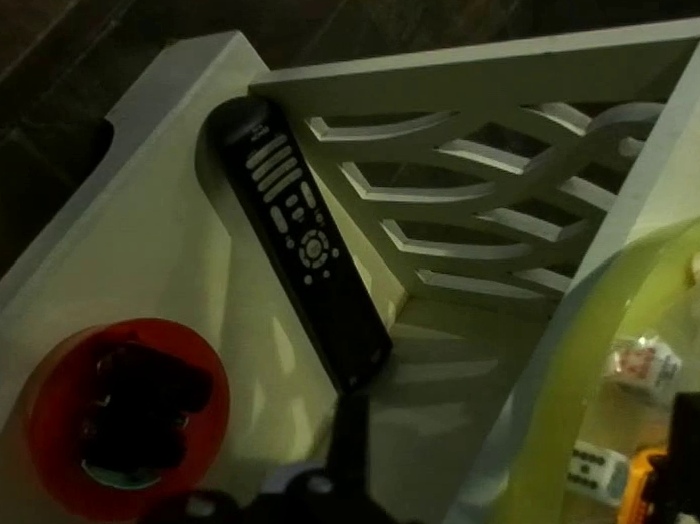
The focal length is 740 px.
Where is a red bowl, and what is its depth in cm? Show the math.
Location: (65, 441)
Endpoints: (31, 466), (221, 365)
Apparent size = sqrt((221 - 31)^2 + (466 - 365)^2) = 215 px
Physical size ≈ 11.4 cm
Depth = focal length * physical size / apparent size = 740 * 11.4 / 215 = 39.2 cm
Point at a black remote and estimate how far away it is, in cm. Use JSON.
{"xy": [306, 240], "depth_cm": 49.5}
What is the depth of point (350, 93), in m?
0.423
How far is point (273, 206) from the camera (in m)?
0.469
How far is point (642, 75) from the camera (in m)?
0.310
